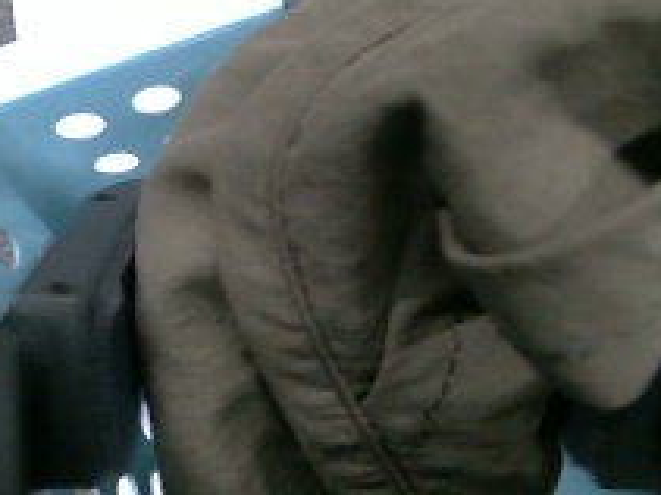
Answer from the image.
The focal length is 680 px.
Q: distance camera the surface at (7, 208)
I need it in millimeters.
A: roughly 117 mm
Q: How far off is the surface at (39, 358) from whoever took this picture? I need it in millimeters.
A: roughly 65 mm
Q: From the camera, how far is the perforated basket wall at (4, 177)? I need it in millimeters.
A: roughly 115 mm
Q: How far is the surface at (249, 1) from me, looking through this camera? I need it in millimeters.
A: roughly 100 mm
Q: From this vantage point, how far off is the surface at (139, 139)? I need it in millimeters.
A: roughly 125 mm
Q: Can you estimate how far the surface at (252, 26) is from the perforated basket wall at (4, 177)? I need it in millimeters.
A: roughly 52 mm
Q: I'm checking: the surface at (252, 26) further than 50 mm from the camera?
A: yes
